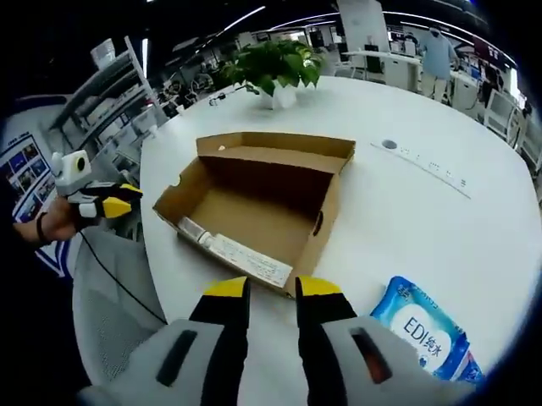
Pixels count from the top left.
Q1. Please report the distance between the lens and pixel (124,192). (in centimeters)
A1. around 22.5cm

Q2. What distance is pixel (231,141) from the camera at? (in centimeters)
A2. around 43.3cm

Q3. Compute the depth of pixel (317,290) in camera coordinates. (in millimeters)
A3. around 87mm

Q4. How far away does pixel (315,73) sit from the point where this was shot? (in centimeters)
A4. around 48.5cm

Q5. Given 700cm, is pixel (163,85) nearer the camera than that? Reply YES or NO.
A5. YES

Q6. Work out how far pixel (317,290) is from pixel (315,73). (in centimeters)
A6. around 63.9cm

